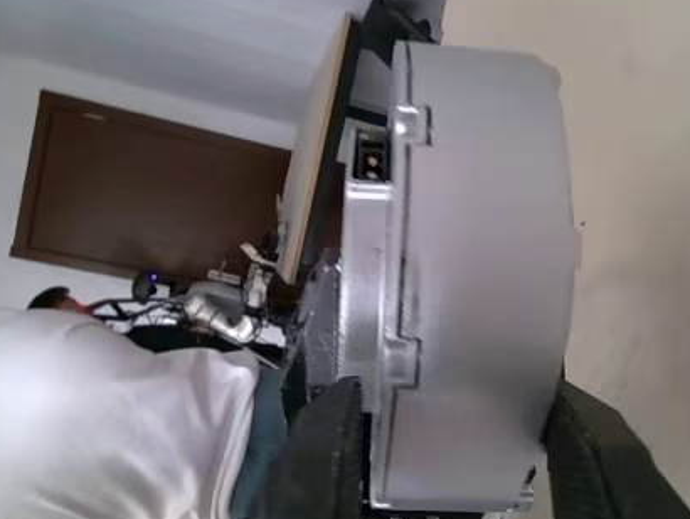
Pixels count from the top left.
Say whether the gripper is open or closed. Open, with its fingers around a part.
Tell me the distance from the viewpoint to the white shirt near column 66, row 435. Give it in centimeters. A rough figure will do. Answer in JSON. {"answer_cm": 106}
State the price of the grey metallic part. Can't tell from the photo.
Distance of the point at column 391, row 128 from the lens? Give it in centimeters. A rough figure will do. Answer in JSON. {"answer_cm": 9}
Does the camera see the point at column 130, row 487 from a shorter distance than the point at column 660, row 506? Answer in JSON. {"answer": false}
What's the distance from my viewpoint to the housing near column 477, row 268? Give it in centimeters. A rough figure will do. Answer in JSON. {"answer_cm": 9}
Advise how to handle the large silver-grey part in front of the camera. Grip it firmly on both sides and keep it steady, avoiding knocks to the connector on its side.
